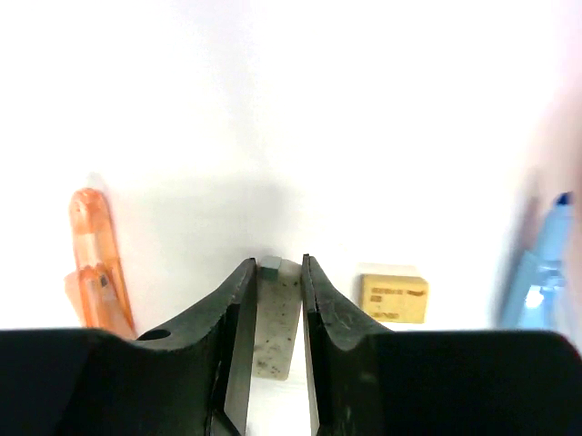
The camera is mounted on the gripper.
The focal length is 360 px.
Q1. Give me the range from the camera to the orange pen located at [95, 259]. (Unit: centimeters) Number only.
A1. 17.9

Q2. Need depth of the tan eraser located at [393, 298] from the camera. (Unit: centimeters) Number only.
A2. 18.1

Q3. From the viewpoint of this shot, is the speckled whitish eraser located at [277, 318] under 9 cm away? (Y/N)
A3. N

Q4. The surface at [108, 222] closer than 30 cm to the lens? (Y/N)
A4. Y

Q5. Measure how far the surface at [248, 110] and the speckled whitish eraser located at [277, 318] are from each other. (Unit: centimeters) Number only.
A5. 10.1

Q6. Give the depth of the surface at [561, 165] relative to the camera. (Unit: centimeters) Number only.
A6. 17.5

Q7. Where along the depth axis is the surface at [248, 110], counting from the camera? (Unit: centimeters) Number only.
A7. 17.7

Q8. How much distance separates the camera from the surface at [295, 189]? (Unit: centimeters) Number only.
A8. 18.3

